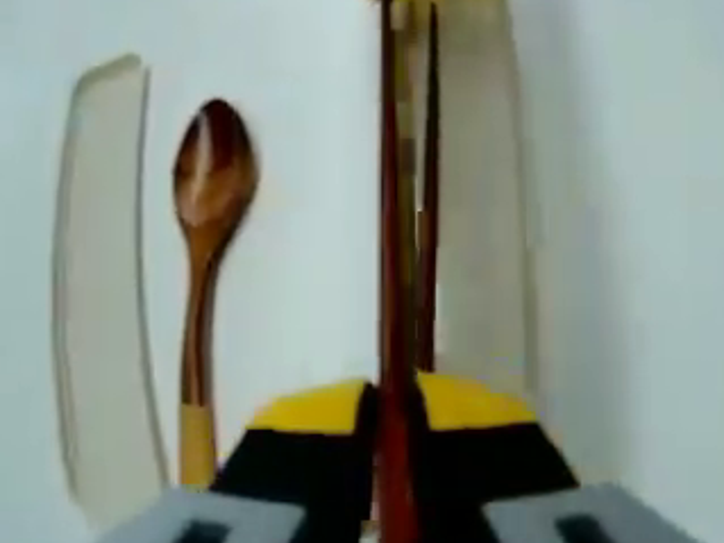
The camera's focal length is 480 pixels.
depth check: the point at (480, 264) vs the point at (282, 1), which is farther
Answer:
The point at (282, 1).
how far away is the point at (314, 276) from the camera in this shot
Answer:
~185 millimeters.
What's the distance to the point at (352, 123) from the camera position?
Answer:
~198 millimeters.
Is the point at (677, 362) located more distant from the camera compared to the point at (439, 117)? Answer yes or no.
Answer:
No.
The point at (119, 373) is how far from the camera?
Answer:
~188 millimeters.
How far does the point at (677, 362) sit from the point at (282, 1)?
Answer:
~258 millimeters.
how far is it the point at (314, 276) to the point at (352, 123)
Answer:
~68 millimeters.
